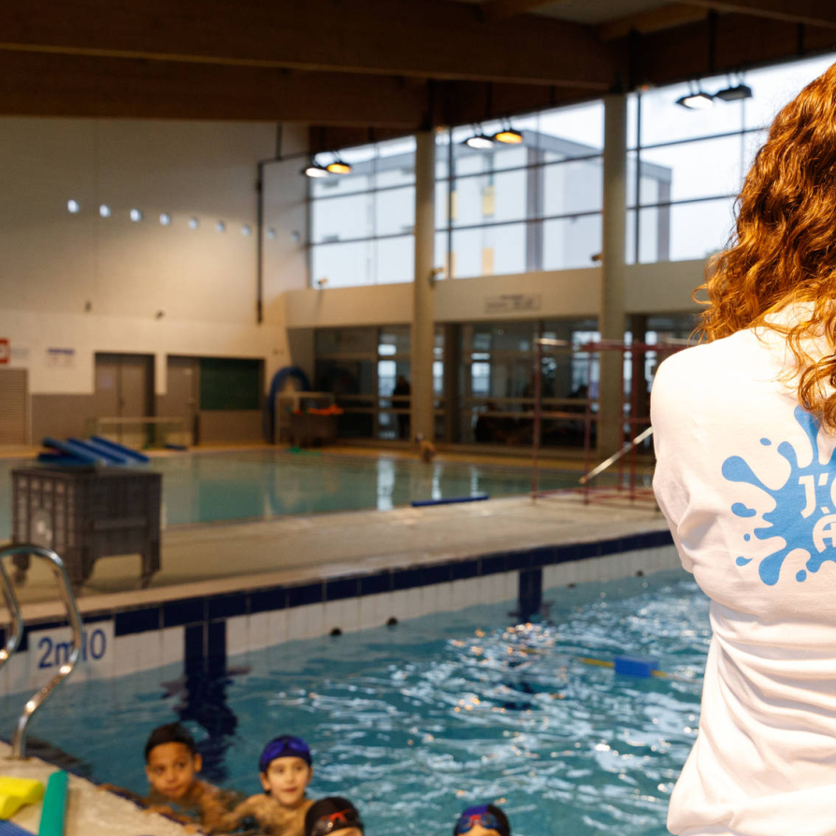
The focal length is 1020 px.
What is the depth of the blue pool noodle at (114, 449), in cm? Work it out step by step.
Edges: (87, 440), (148, 462)
Actual size ≈ 36.3 cm
Apparent size = √((148 - 87)² + (462 - 440)²) = 65 px
Distance from the camera = focal length × actual size / apparent size = 1020 × 36.3 / 65 = 569.6 cm
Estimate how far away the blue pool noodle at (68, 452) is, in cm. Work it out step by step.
Edges: (37, 454), (100, 459)
Actual size ≈ 34.3 cm
Apparent size = √((100 - 37)² + (459 - 454)²) = 63 px
Distance from the camera = focal length × actual size / apparent size = 1020 × 34.3 / 63 = 555.3 cm
